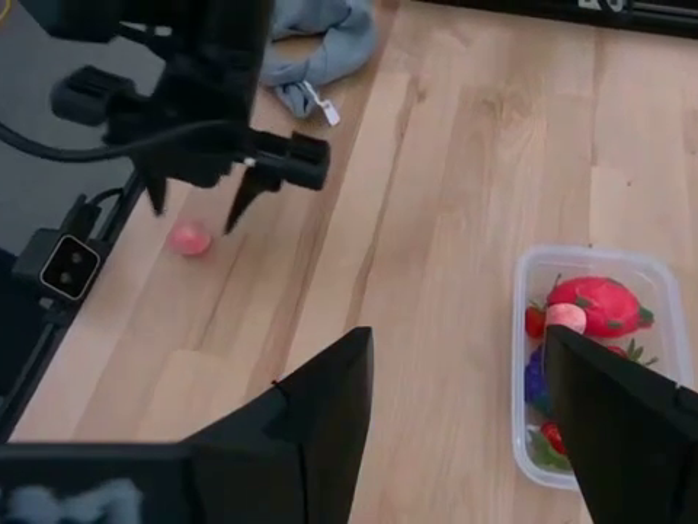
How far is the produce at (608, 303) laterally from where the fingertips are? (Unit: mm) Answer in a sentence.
The arm's lateral step to align the jaws with the produce at (608, 303) is 134 mm to the right.
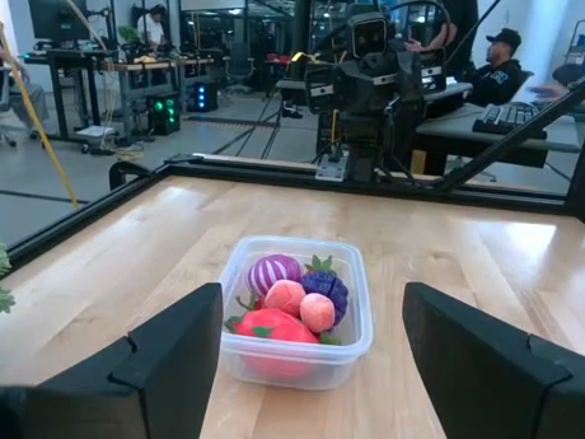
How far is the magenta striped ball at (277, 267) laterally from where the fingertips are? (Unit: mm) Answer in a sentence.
The arm's lateral step to align the jaws with the magenta striped ball at (277, 267) is 13 mm to the left.
